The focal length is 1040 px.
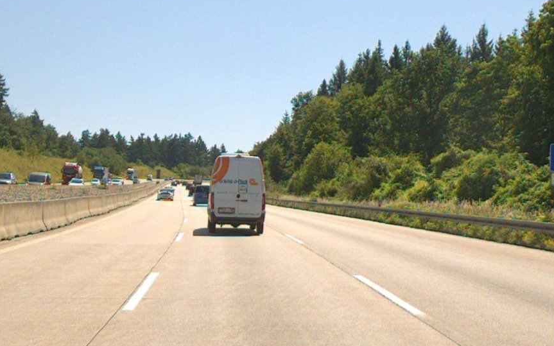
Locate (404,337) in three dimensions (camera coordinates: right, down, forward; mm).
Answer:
(1346, 1664, 11009)

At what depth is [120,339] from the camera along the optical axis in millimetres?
10674

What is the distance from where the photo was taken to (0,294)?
14884 mm

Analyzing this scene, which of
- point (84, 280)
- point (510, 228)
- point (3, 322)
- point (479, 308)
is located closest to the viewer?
point (3, 322)

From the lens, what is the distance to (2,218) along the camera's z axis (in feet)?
98.6

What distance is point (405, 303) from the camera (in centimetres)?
1450

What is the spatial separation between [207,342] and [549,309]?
5.53 m

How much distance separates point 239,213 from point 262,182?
1229mm

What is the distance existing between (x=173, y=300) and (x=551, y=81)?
63.6 metres

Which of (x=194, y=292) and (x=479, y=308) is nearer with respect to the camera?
(x=479, y=308)

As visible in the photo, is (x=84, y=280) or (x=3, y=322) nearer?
(x=3, y=322)

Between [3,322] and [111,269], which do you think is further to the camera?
[111,269]

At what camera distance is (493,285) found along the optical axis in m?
17.6

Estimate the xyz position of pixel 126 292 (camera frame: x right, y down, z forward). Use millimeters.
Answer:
(-2270, 1708, 15520)

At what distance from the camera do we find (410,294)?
15.6 m

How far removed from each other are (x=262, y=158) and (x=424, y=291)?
18855mm

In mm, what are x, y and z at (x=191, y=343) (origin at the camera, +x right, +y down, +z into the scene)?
(-864, 1635, 10440)

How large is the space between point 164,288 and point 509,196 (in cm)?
3363

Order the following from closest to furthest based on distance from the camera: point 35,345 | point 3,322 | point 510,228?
point 35,345, point 3,322, point 510,228

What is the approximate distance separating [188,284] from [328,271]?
4181mm

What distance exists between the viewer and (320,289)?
53.3ft

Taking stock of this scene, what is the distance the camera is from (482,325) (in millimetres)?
12189

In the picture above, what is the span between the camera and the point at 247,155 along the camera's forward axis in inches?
1510
